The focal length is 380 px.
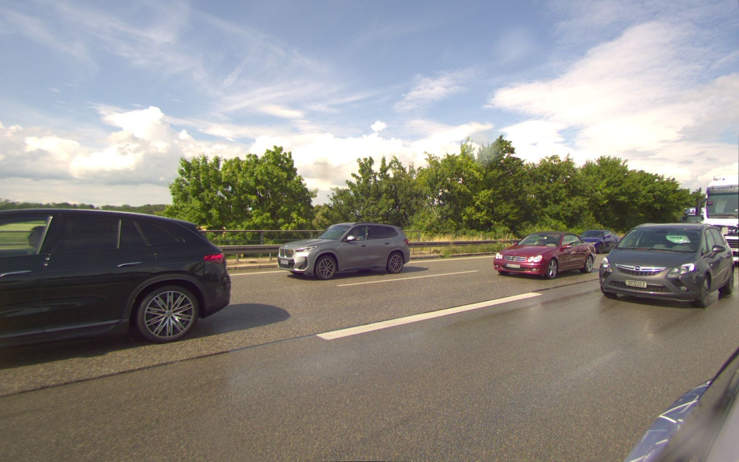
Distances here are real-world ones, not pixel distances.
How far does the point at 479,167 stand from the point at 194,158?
20.6m

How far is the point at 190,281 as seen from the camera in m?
5.36

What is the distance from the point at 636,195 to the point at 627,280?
46992 mm

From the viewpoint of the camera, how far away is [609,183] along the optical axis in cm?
4443

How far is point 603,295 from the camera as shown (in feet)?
27.3

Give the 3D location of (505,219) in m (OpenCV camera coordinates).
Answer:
(11.28, -0.56, 30.48)

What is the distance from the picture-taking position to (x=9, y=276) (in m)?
3.99

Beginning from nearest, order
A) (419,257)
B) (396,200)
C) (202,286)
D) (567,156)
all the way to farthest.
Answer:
(202,286) → (419,257) → (396,200) → (567,156)

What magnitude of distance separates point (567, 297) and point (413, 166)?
28060 mm

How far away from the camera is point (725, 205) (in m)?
16.9

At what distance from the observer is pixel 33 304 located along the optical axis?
406 cm

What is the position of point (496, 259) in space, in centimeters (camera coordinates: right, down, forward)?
(419, 100, 1209)

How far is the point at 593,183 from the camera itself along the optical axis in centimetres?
4166

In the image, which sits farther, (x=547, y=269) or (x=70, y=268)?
(x=547, y=269)

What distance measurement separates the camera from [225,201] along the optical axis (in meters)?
20.8

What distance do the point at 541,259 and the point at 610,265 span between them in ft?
10.4

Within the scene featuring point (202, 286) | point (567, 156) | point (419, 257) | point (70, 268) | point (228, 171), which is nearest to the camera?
point (70, 268)

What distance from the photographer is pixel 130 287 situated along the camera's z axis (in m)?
4.61

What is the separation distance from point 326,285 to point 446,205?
67.5 feet

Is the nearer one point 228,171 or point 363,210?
point 228,171

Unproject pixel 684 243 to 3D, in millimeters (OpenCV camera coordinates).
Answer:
(6832, 352, 8158)

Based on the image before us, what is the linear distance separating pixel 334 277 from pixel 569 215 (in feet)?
119
